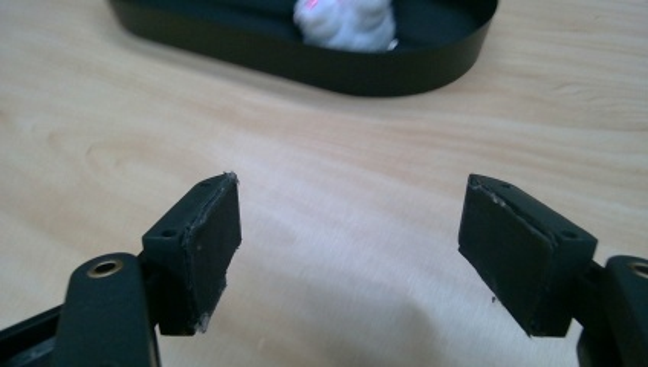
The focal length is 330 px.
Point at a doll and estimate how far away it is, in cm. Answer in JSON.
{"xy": [347, 19], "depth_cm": 18.3}
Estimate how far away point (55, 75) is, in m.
0.221
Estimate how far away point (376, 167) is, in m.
0.162
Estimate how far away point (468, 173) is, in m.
0.158
